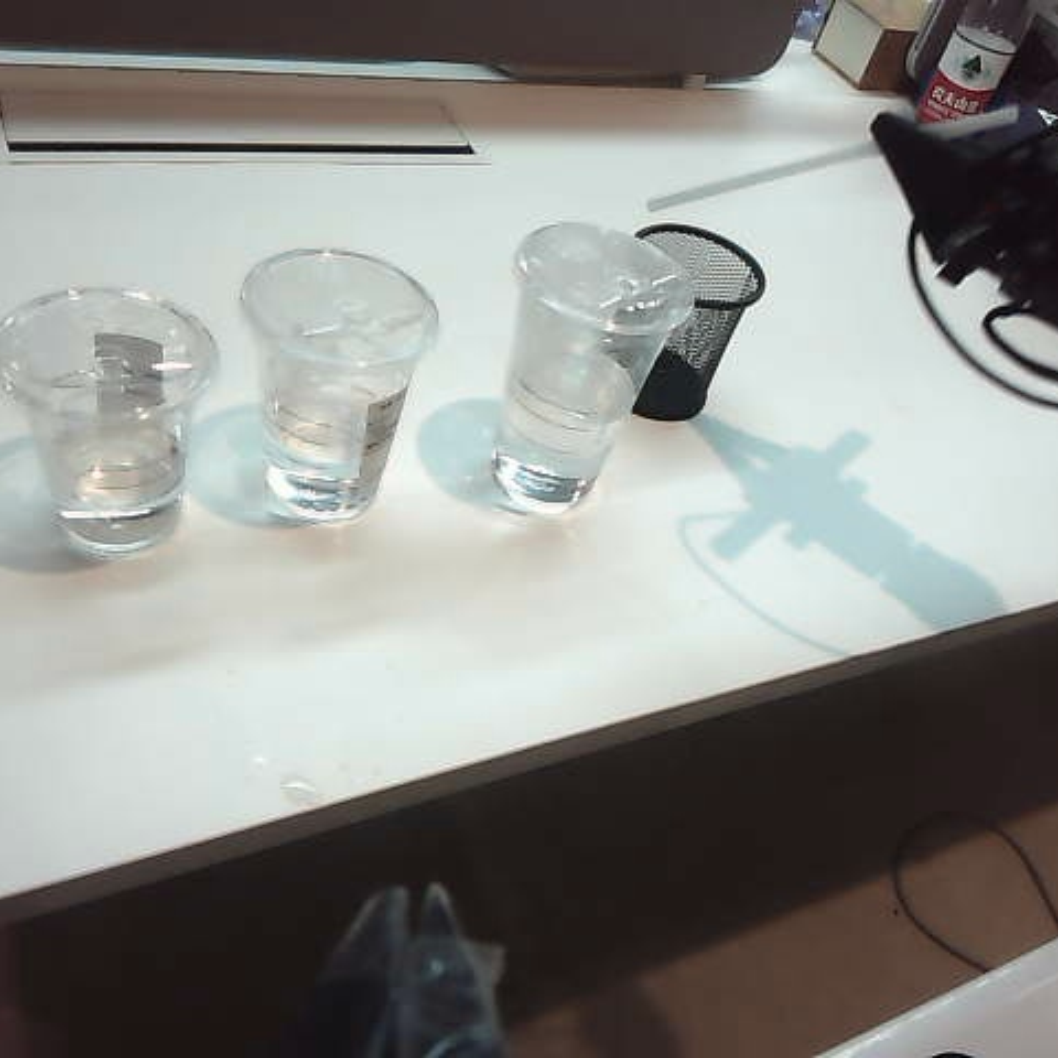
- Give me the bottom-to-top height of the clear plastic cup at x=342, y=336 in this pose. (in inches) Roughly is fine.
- Around 5 inches
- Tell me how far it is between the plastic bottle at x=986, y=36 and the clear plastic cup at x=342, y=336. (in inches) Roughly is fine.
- Around 37 inches
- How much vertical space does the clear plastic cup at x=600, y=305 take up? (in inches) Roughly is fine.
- Around 6 inches
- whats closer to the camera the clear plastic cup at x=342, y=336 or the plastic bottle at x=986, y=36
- The clear plastic cup
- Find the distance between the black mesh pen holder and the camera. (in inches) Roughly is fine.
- Around 26 inches
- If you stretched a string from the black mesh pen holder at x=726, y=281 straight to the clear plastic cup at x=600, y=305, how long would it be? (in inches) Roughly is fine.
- Around 7 inches
